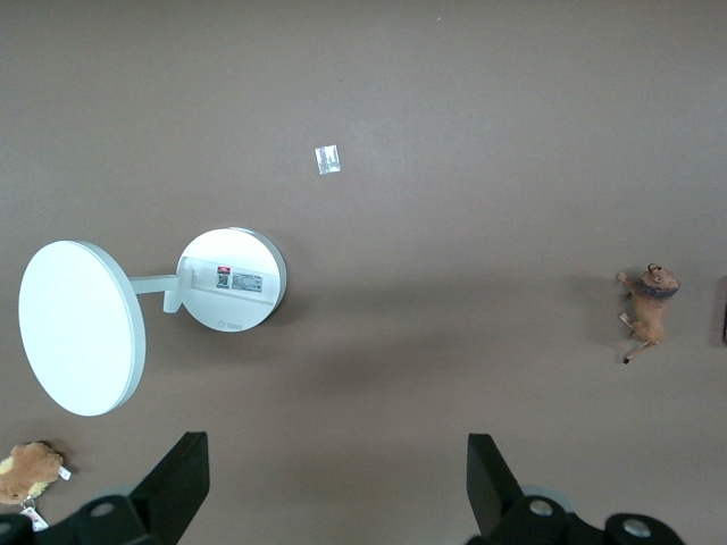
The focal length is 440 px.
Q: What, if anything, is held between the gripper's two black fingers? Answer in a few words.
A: Nothing
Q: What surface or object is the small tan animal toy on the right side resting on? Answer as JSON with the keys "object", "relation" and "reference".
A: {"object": "small tan animal toy", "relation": "on", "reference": "plain grey-brown surface"}
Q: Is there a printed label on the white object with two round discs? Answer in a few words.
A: Yes, there is
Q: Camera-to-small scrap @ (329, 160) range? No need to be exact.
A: 501 mm
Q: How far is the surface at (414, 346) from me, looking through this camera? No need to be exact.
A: 533 mm
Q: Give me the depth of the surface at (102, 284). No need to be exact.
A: 272 mm
